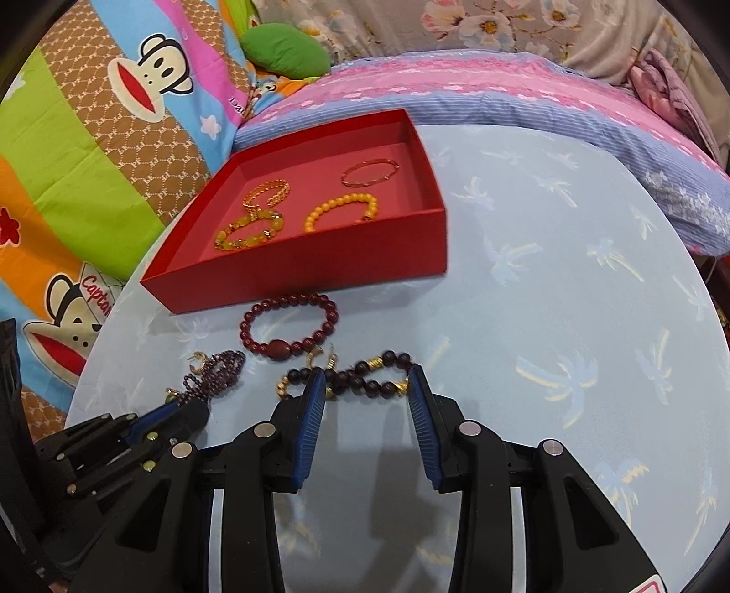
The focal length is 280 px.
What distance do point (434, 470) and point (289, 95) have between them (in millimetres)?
880

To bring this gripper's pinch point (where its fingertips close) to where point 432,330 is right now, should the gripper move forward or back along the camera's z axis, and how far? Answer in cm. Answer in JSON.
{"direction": "forward", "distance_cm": 2.8}

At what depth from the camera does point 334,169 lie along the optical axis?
305mm

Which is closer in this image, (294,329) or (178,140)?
(294,329)

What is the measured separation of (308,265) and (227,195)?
233 mm

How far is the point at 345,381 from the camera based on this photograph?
14.7 cm

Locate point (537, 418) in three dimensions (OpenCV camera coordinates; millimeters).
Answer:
(85, 55, 114)

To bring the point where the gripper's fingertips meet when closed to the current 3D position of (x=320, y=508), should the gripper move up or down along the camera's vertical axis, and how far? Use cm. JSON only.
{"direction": "down", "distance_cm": 6.2}

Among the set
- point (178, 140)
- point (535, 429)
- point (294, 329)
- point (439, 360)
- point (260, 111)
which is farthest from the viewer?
point (260, 111)

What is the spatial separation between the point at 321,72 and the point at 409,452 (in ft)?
3.57

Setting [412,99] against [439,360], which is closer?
[439,360]

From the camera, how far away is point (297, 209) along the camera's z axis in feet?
0.87

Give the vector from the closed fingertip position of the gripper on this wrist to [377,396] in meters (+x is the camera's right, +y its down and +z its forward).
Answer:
(0.005, 0.010, 0.013)

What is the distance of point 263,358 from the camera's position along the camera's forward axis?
172mm

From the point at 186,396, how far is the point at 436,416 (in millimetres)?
159

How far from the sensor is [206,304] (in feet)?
0.67

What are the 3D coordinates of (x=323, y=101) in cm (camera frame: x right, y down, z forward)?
(-8.4, -40.1, 44.3)

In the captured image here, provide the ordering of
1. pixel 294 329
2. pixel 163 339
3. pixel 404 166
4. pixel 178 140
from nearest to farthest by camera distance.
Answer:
pixel 294 329 → pixel 163 339 → pixel 404 166 → pixel 178 140

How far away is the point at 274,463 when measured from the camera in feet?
0.22

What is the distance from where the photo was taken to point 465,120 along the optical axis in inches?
13.99

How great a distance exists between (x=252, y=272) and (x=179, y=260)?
0.12m

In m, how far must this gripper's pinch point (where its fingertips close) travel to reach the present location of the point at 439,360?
0.04

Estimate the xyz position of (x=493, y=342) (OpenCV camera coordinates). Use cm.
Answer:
(7.0, 1.9, 14.4)

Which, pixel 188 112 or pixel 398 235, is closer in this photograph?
pixel 398 235

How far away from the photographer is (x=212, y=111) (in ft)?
1.32

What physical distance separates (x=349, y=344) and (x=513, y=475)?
0.385 feet

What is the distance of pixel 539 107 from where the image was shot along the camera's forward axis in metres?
0.30
